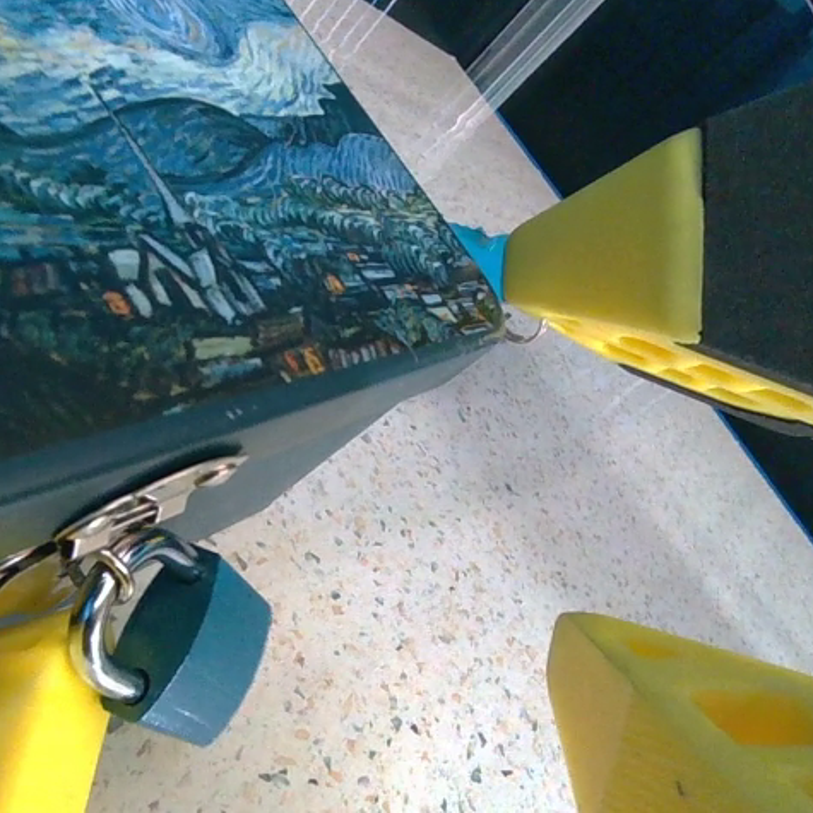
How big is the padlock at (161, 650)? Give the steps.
Actual span: about 2.2 cm
Endpoints: (135, 721), (201, 548)
Span in pixels = sqrt((201 - 135)^2 + (721 - 548)^2) = 185 px
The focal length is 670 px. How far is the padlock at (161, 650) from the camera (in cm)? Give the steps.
Depth = focal length * actual span / span in pixels = 670 * 2.2 / 185 = 8.0 cm
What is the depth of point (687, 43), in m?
0.59
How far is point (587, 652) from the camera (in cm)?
8.1
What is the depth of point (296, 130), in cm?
11.0
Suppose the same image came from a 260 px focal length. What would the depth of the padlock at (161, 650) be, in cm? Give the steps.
Depth = focal length * actual span / span in pixels = 260 * 2.2 / 185 = 3.1 cm
